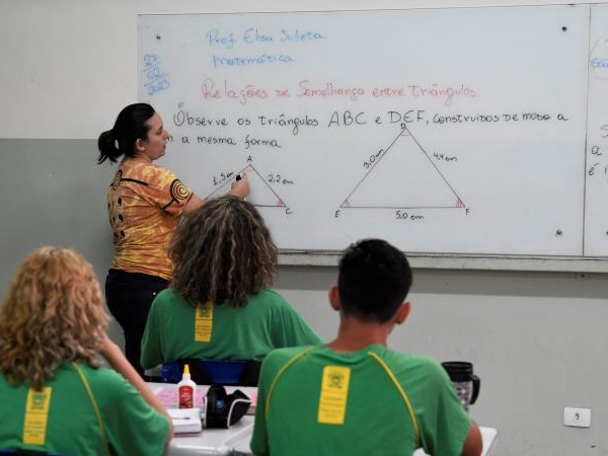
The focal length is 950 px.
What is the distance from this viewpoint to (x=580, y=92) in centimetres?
426

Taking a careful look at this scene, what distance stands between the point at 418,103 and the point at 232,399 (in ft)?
7.20

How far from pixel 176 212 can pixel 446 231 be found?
4.09 feet

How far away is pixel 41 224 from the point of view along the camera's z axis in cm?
491

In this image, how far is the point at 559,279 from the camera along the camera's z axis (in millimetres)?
4364

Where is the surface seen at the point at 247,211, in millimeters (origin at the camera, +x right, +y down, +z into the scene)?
(-191, -57, 3229)

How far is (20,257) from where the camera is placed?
4.97 metres

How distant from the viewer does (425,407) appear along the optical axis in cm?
208

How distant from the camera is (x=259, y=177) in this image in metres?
4.60

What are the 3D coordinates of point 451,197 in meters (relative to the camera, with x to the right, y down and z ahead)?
(0.68, -0.14, 4.40)

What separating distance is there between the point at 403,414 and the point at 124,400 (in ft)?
2.19

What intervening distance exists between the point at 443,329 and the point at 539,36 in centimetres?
141

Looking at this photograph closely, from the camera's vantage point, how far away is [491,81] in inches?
171

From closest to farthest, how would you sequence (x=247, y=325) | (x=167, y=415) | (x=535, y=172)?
(x=167, y=415)
(x=247, y=325)
(x=535, y=172)

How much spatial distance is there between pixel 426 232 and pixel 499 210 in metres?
0.35

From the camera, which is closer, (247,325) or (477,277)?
(247,325)

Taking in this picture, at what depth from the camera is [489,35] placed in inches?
171

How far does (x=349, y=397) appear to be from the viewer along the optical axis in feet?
6.80

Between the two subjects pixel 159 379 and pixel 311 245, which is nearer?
pixel 159 379

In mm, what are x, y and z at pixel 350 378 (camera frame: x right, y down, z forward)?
(101, 330, 2086)

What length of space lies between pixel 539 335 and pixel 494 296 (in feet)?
0.90

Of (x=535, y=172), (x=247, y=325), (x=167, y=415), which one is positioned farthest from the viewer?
(x=535, y=172)

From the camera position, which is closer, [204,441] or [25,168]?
[204,441]
